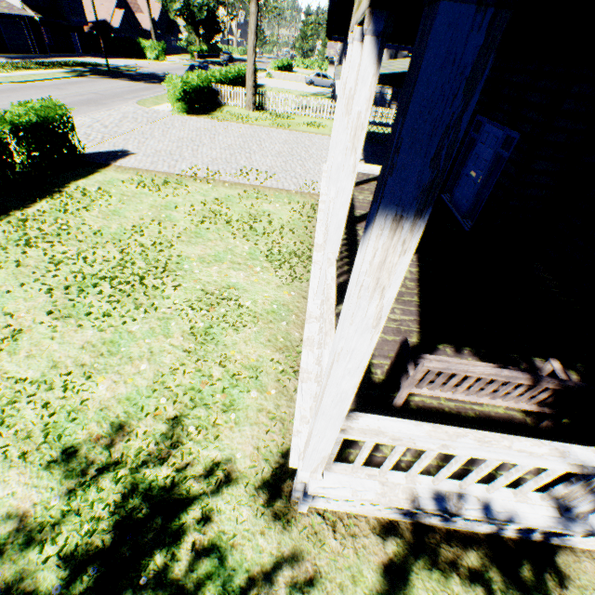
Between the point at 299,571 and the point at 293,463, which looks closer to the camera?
the point at 293,463

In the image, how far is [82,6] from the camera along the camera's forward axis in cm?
3978

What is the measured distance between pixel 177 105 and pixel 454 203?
58.8 ft

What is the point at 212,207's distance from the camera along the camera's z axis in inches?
371

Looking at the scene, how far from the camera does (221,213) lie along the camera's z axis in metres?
9.20

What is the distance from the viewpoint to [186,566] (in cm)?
307

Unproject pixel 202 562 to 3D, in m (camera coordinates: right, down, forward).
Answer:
(-0.99, 2.77, 3.10)

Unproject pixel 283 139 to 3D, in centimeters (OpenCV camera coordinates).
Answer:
(-82, -899, 1697)

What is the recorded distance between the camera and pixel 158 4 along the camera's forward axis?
58.4 metres

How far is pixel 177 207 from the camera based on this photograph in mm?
9125

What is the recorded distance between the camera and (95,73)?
28109 millimetres

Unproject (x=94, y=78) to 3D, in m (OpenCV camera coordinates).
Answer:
(-18.20, -19.62, 26.66)

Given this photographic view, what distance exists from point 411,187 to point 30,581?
469cm

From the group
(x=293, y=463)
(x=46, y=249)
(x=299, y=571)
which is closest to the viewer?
(x=293, y=463)

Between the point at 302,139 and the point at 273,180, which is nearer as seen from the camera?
the point at 273,180

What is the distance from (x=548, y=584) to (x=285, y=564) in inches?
114

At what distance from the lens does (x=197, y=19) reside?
57.0m

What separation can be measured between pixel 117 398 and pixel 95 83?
31485mm

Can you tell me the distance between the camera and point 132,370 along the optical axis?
15.5ft

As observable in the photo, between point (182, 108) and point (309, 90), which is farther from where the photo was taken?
point (309, 90)

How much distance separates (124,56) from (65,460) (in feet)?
207

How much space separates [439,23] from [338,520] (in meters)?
4.32

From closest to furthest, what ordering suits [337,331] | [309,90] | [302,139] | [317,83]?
1. [337,331]
2. [302,139]
3. [309,90]
4. [317,83]
